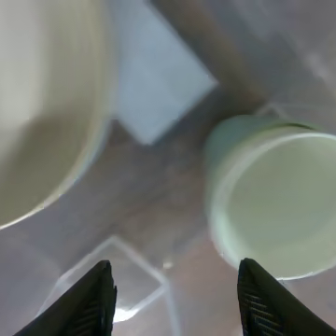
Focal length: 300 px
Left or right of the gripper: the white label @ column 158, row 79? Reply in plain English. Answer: Compared with the jaws, the white label @ column 158, row 79 is off to the left.
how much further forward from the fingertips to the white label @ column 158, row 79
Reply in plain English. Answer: Depth-wise, along the approach, the white label @ column 158, row 79 lies in front of the fingers by 15.5 cm.
